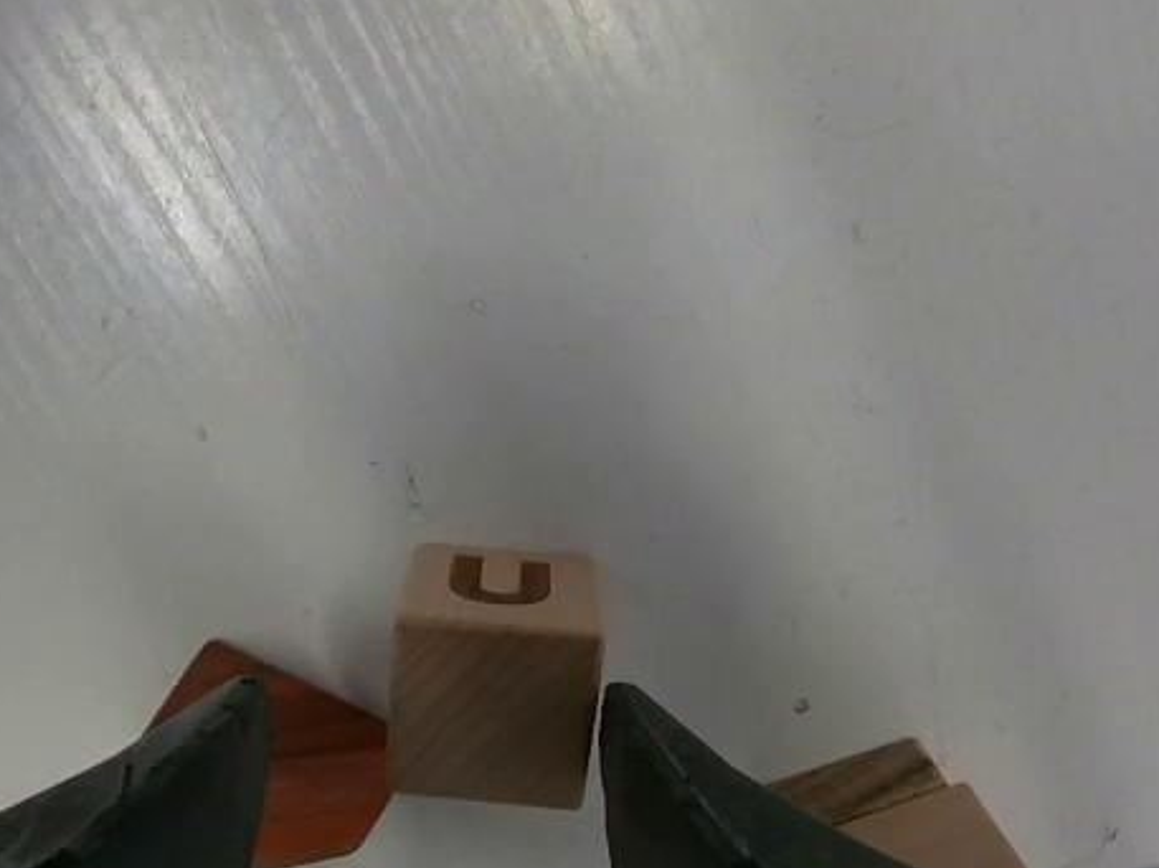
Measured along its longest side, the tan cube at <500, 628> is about 40 mm.
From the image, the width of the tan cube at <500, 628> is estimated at 28 mm.
